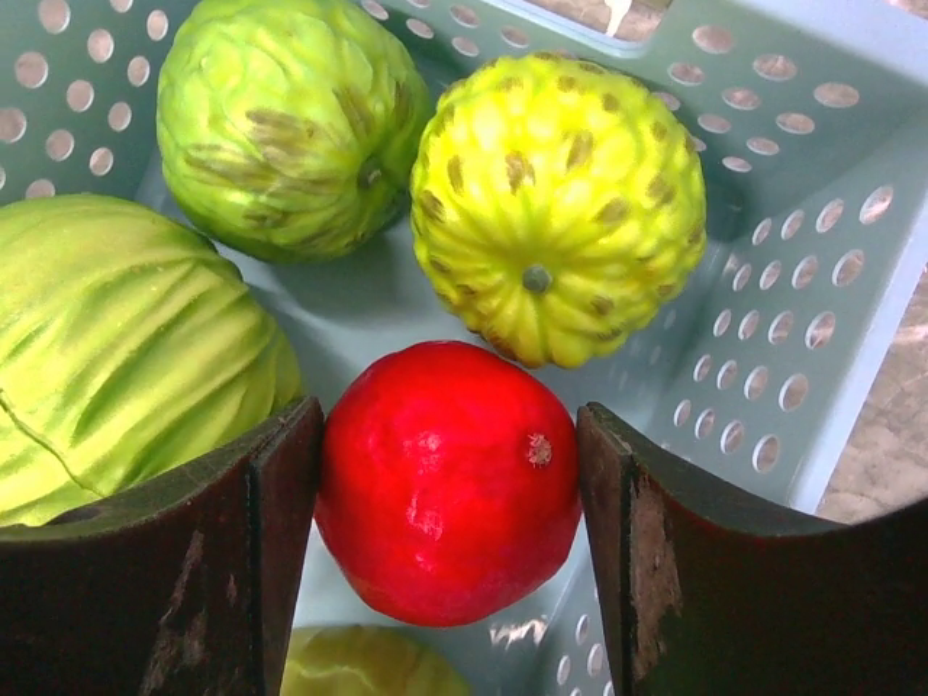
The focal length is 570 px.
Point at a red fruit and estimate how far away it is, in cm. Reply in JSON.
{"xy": [437, 515], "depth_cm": 11.8}
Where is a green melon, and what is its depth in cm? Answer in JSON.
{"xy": [116, 377], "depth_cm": 11.1}
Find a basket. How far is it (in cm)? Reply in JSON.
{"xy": [812, 290], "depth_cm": 13.2}
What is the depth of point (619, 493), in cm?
10.6
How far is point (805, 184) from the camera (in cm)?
14.8
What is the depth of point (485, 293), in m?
0.136
